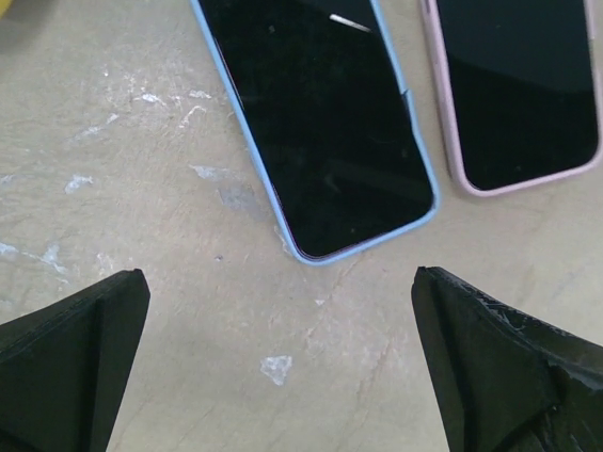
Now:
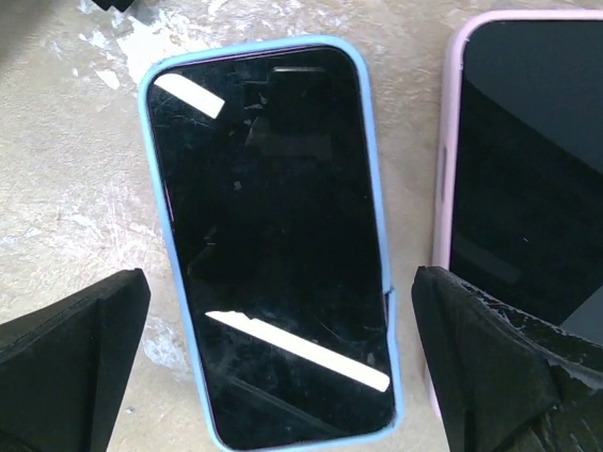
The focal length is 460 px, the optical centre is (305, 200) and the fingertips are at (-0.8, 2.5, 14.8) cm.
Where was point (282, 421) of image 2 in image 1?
[346, 225]
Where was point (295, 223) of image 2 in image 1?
[322, 51]
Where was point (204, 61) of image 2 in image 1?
out of view
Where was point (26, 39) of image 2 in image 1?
out of view
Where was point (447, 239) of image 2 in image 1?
[440, 41]
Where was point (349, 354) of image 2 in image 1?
[386, 154]
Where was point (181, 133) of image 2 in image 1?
out of view
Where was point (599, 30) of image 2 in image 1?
out of view
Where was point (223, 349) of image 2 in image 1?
[289, 172]
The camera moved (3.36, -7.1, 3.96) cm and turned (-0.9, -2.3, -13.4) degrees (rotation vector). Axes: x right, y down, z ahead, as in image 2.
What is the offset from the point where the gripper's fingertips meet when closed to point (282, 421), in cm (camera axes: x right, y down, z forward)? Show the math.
In image 1: (346, 225)
Lens distortion: small
With the camera's turn undone = (346, 225) rotated by (0.9, 2.3, 13.4) degrees = (358, 229)
Shift in y = 229 − 421 = -192 px
Pixels from centre = 229 − 200 = 29 px
Depth = (focal length × move down − pixels from centre × move ahead) / shift = (460 × (-7.1) − 29 × 3.96) / (-192) = (-3266 − 114.84) / (-192) = -3380.84 / (-192) = 17.6 cm
Right of the camera = (x − centre x) × depth / focal length = (282 − 305) × 17.6 / 460 = -0.9 cm
Down from the camera = (y − centre y) × depth / focal length = (421 − 200) × 17.6 / 460 = 8.5 cm
Offset = (right, down, depth) − fingertips = (-0.9, 8.5, 17.6) − (-0.8, 2.5, 14.8) = (-0.1, 6.0, 2.8) cm
Is that point where the fingertips would close? no
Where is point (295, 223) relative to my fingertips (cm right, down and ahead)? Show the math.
In image 1: (322, 51)
Lens distortion: small
With the camera's turn undone = (322, 51) rotated by (0.9, 2.3, 13.4) degrees = (376, 53)
Shift in y = 53 − 223 = -170 px
Pixels from centre = 53 − 200 = -147 px
Depth = (focal length × move down − pixels from centre × move ahead) / shift = (460 × (-7.1) − (-147) × 3.96) / (-170) = (-3266 − (-582.12)) / (-170) = -2683.88 / (-170) = 15.8 cm
Right of the camera = (x − centre x) × depth / focal length = (295 − 305) × 15.8 / 460 = -0.3 cm
Down from the camera = (y − centre y) × depth / focal length = (223 − 200) × 15.8 / 460 = 0.8 cm
Offset = (right, down, depth) − fingertips = (-0.3, 0.8, 15.8) − (-0.8, 2.5, 14.8) = (0.5, -1.7, 1.0) cm
Is that point where the fingertips would close? no
